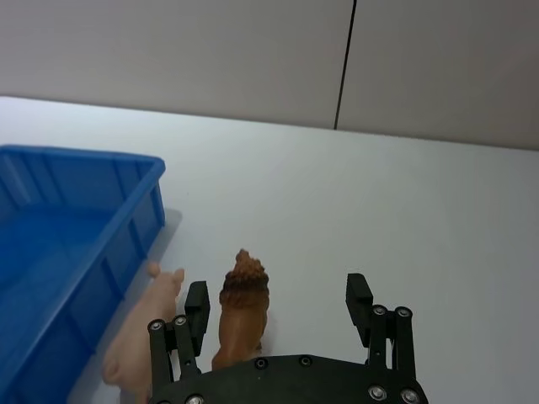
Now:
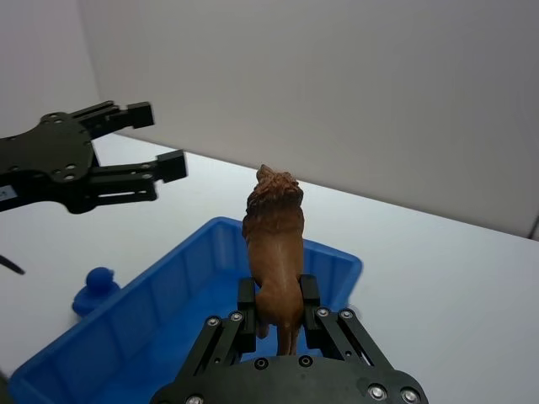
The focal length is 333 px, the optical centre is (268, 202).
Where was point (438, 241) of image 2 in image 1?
[259, 143]
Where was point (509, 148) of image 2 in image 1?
[304, 47]
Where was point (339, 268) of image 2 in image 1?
[145, 172]
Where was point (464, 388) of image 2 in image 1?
[268, 251]
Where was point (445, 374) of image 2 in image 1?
[254, 245]
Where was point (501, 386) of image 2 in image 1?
[297, 242]
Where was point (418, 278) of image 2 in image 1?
[238, 176]
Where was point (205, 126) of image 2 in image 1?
out of view
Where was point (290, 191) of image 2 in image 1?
moved
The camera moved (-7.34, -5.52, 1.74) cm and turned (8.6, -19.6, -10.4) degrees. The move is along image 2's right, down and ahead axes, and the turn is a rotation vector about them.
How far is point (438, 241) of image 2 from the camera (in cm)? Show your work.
Same point in image 1: (259, 143)
Lens distortion: small
With the camera's turn undone = (259, 143) rotated by (-8.6, 19.6, 10.4) degrees = (382, 202)
Parallax in x = 382 − 438 = -56 px
Pixels from centre = 382 − 268 = 114 px
Depth = (focal length × move right − pixels from centre × move ahead) ÷ parallax = (333 × (-7.34) − 114 × 1.74) ÷ (-56) = (-2444.22 − 198.36) ÷ (-56) = -2642.58 ÷ (-56) = 47.2 cm
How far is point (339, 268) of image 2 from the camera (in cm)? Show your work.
Same point in image 1: (145, 172)
Lens distortion: small
With the camera's turn undone = (145, 172) rotated by (-8.6, 19.6, 10.4) degrees = (266, 212)
Parallax in x = 266 − 339 = -73 px
Pixels from centre = 266 − 268 = -2 px
Depth = (focal length × move right − pixels from centre × move ahead) ÷ parallax = (333 × (-7.34) − (-2) × 1.74) ÷ (-73) = (-2444.22 − (-3.48)) ÷ (-73) = -2440.74 ÷ (-73) = 33.4 cm
